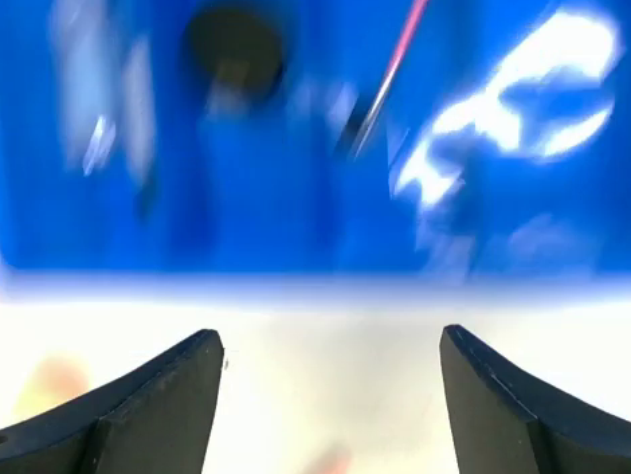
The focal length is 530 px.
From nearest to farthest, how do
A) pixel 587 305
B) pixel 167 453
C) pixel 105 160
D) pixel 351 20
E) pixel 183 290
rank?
pixel 167 453 < pixel 587 305 < pixel 351 20 < pixel 105 160 < pixel 183 290

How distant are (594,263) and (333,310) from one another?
0.489 feet

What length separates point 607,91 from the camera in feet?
0.867

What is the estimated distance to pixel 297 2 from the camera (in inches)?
12.00

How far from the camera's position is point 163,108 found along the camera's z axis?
1.009ft

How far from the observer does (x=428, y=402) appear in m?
0.309

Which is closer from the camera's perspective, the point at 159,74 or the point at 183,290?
the point at 159,74

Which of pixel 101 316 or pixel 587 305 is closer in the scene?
pixel 587 305

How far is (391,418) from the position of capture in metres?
0.317

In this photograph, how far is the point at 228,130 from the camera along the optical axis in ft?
1.068

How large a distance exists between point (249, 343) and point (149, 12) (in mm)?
202

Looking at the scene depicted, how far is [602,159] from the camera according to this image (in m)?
0.268

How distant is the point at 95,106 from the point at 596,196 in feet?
0.928

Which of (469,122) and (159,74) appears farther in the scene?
(159,74)

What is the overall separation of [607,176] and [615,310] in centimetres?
7.2

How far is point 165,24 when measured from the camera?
308mm

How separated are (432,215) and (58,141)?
8.79 inches

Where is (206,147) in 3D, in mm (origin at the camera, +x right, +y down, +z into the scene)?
(-66, -54, 330)

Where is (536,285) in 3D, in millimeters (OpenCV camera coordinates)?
(122, 27, 284)

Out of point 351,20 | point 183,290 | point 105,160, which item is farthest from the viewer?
point 183,290

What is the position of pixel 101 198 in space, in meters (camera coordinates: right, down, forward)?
(-0.135, -0.024, 0.346)

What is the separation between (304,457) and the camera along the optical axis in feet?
1.103

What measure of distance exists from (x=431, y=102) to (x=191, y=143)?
0.461 feet
